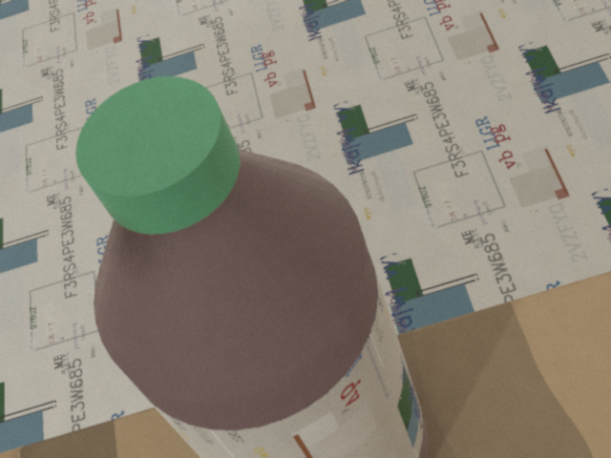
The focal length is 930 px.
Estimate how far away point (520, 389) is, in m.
0.315
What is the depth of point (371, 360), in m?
0.230
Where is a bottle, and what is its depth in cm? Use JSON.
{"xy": [240, 288], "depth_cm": 19.5}
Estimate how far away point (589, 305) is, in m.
0.326
